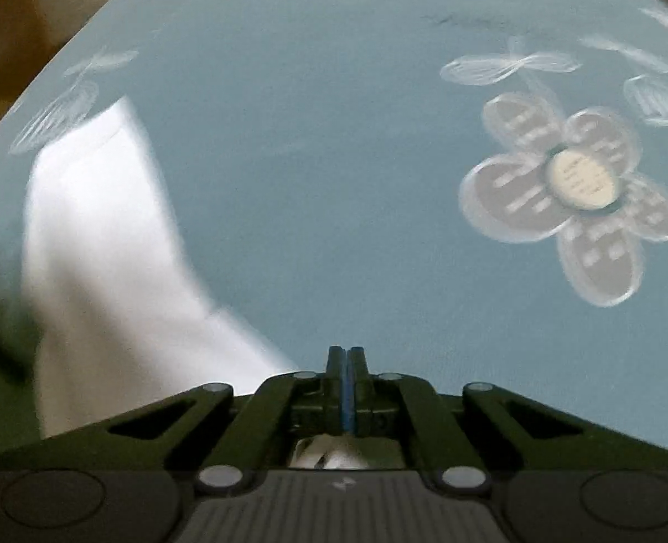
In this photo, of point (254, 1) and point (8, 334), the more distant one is point (254, 1).
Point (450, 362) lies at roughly 7.3 inches from the camera.
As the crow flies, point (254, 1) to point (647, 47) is 18.9 inches.
